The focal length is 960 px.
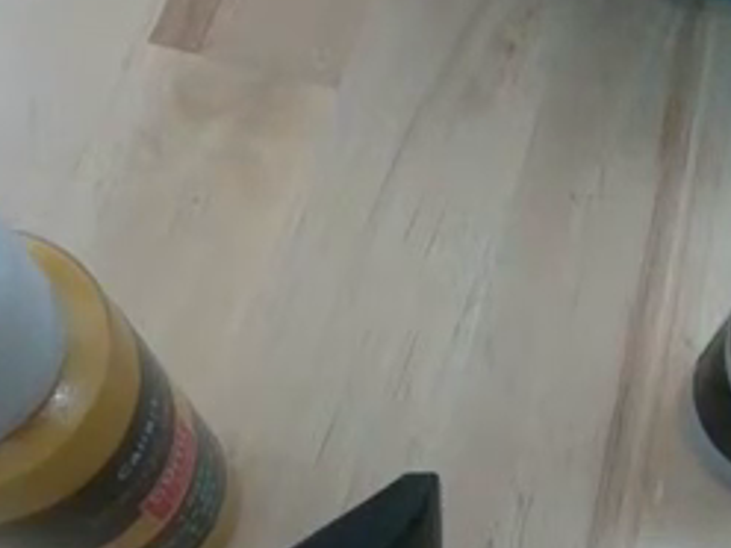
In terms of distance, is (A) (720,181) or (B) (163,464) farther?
(A) (720,181)

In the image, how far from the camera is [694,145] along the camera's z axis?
0.209m

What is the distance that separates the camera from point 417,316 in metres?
0.196

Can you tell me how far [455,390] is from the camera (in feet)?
0.619

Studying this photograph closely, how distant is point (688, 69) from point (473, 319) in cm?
8.2

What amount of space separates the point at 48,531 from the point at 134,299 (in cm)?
8.2

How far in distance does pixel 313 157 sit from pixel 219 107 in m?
0.024

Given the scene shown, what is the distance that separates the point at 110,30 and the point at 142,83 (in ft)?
0.054

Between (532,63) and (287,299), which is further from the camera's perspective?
(532,63)

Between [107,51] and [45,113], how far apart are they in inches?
0.78

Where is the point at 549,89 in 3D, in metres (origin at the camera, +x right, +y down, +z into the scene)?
(0.042, -0.042, 0.218)

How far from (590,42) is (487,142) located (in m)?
0.038

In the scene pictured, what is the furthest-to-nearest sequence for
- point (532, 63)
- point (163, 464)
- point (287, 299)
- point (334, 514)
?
point (532, 63)
point (287, 299)
point (334, 514)
point (163, 464)

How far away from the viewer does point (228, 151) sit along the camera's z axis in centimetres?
21.6

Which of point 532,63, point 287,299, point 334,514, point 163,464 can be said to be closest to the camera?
point 163,464

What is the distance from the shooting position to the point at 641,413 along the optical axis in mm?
183

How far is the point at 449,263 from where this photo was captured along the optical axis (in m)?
0.201

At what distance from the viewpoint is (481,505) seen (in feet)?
0.585

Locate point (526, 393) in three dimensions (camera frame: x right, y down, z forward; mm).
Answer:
(32, 24, 187)

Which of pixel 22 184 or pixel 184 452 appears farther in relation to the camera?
pixel 22 184

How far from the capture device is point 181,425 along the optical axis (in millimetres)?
146

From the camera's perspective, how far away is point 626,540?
0.173 meters

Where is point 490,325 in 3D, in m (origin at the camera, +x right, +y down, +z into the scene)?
(0.026, 0.011, 0.194)
